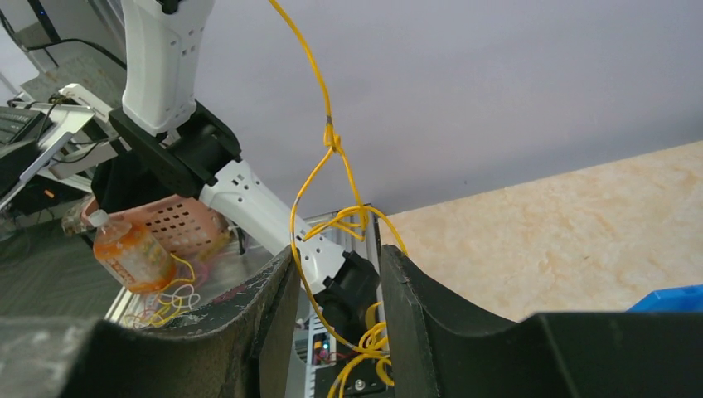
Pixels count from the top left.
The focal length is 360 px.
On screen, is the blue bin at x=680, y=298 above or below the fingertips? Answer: Below
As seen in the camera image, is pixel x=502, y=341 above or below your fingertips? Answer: Below
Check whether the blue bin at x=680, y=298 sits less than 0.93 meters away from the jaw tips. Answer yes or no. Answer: Yes
